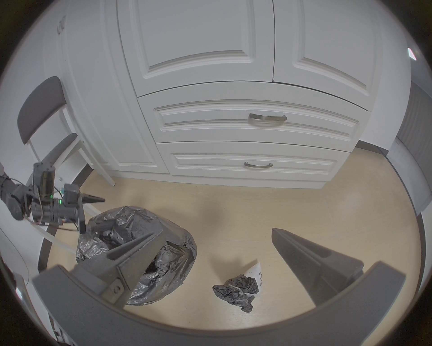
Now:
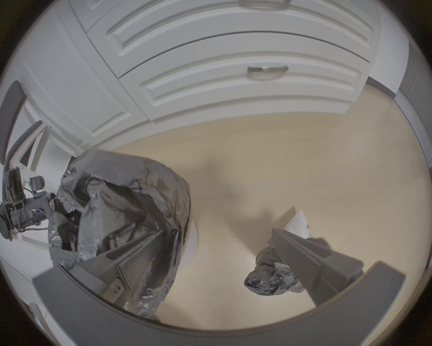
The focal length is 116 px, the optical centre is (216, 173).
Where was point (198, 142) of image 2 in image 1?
[202, 201]
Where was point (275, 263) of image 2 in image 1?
[228, 284]
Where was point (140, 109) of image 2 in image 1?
[166, 166]
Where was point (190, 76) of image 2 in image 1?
[206, 159]
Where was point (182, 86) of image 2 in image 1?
[199, 163]
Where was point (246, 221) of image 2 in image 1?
[223, 263]
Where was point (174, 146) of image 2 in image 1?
[184, 198]
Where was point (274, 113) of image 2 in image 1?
[261, 188]
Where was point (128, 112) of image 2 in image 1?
[156, 164]
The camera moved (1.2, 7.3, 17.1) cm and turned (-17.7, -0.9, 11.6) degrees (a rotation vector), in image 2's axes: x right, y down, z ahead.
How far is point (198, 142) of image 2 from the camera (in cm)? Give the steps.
Same point in image 1: (202, 201)
Lens distortion: small
With the camera's turn undone = (202, 201) rotated by (17.7, 0.9, -11.6) degrees = (206, 167)
Shift in y = 167 - 142 = 25 px
Pixels from centre = 167 - 173 = -6 px
Depth = (focal length * move down - pixels from centre * move ahead) / shift = (116 * 7.3 - (-6) * 17.1) / 25 = (846.8 - (-102.6)) / 25 = 949.4 / 25 = 38.0 cm
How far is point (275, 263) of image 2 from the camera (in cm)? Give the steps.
Same point in image 1: (228, 284)
Lens distortion: too large to triangulate
Estimated depth ≈ 9.8 cm
